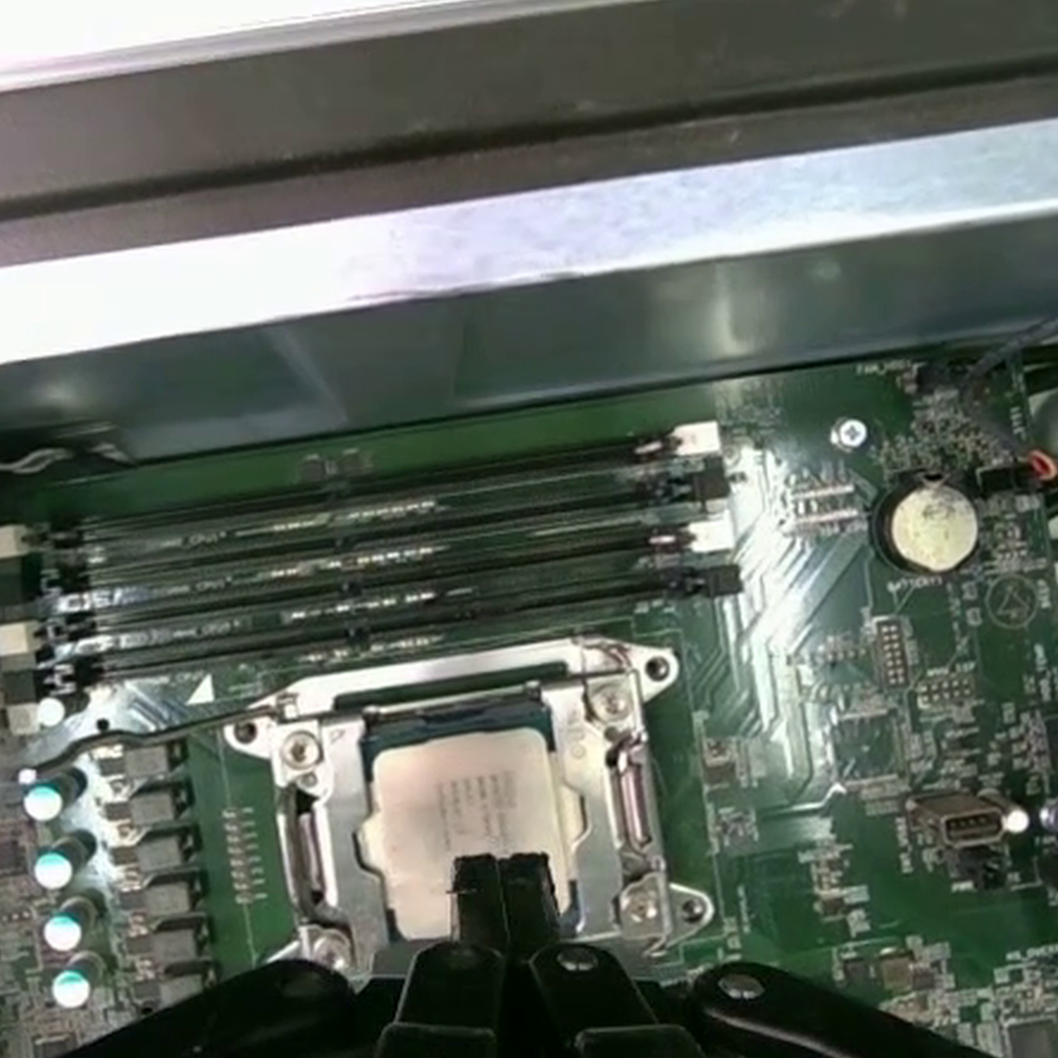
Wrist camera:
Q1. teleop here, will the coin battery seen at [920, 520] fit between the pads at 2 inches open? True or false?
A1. true

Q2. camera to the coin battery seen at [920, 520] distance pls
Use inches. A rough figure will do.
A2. 8 inches

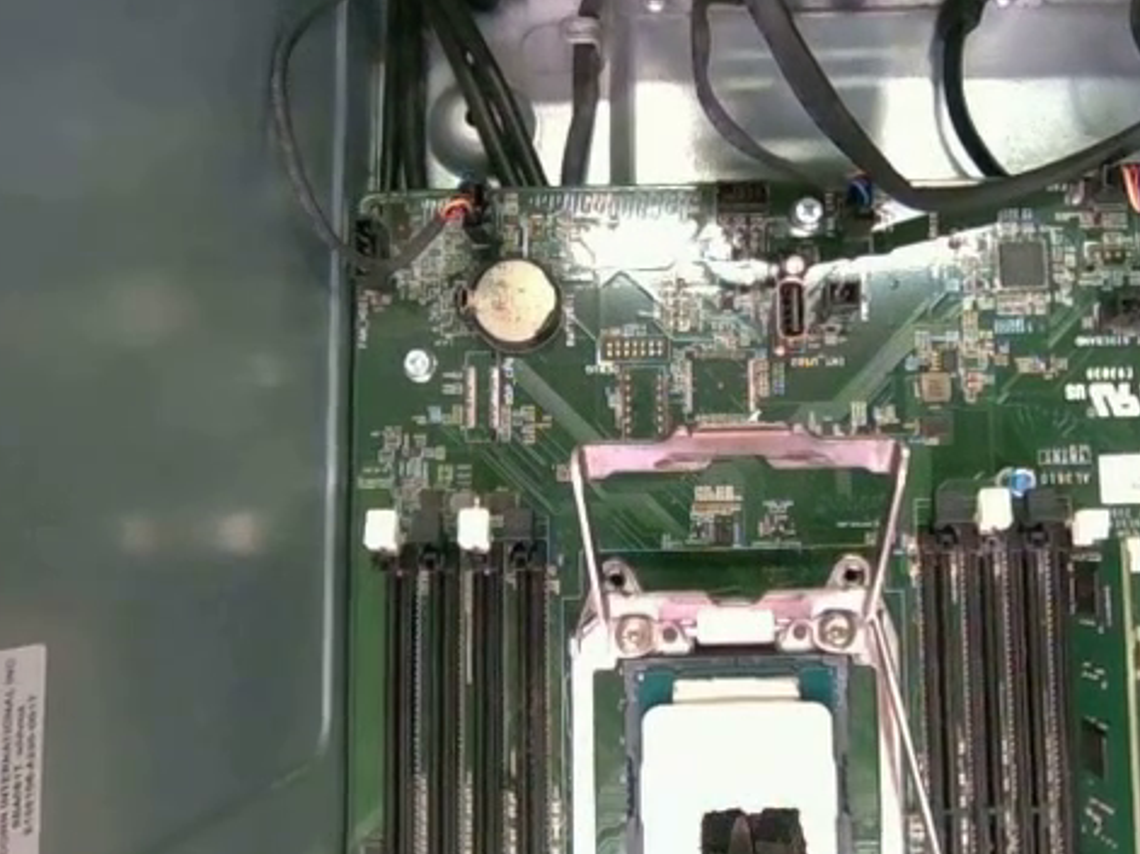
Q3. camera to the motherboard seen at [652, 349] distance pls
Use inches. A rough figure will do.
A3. 9 inches

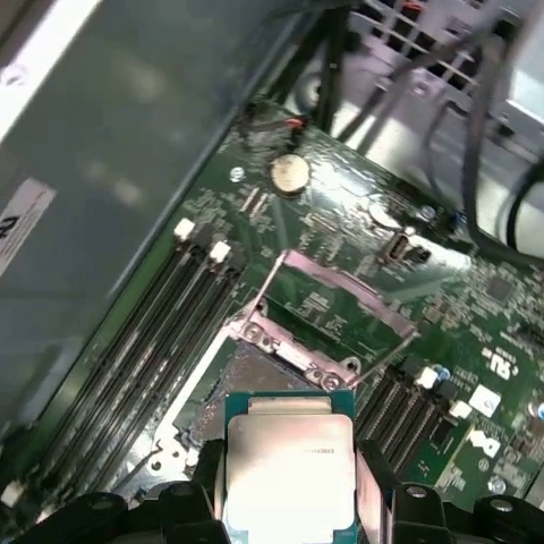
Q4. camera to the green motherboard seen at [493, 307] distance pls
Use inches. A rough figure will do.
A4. 9 inches

